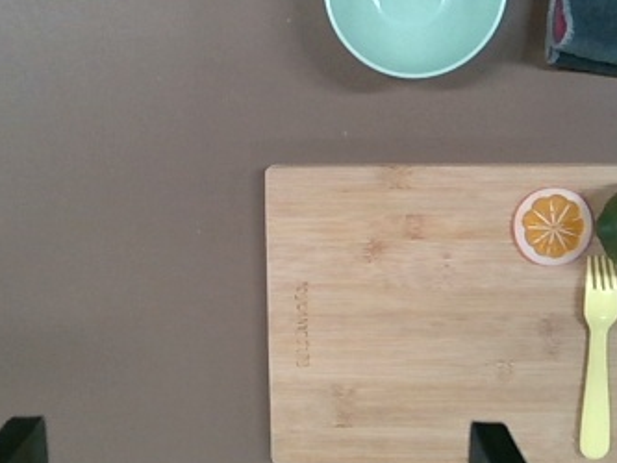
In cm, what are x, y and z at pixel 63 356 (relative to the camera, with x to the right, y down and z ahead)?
(-19.9, 10.1, 59.1)

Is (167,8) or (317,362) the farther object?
(317,362)

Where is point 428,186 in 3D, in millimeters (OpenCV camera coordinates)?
(89, -34, 529)

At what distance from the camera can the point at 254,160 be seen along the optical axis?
548 mm

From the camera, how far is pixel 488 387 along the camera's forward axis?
559mm

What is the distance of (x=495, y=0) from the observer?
465 millimetres

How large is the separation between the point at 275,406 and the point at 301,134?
0.21 m

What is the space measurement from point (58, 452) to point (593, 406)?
1.415 feet

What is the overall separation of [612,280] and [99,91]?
1.344ft

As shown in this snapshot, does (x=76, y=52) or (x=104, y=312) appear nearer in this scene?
(x=76, y=52)

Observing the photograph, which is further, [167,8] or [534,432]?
[534,432]

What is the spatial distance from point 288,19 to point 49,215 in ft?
0.80

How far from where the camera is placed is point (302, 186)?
0.54m

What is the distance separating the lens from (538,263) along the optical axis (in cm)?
53.3

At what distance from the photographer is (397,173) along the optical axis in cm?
52.9

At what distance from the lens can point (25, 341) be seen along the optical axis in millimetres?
591

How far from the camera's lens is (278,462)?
58.4 cm

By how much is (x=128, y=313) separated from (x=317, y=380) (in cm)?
15.9

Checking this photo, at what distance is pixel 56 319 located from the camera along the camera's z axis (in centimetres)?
58.5

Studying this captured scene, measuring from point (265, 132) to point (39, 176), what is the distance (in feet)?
0.60

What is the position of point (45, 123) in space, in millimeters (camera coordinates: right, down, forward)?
(-205, -85, 553)
